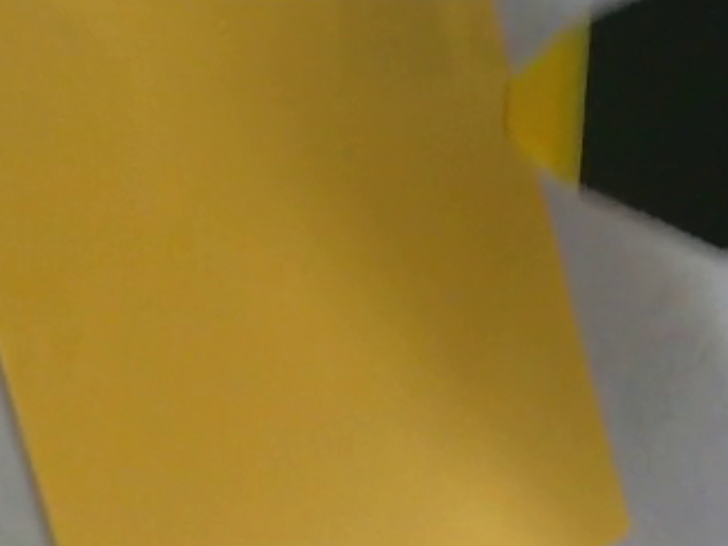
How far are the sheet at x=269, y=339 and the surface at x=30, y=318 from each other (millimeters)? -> 61 millimetres
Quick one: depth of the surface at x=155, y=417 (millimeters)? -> 196 millimetres
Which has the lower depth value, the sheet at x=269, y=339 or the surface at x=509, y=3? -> The sheet at x=269, y=339
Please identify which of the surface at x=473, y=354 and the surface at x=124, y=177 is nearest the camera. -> The surface at x=124, y=177
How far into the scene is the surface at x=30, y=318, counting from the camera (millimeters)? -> 182 millimetres
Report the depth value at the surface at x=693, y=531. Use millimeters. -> 329 millimetres
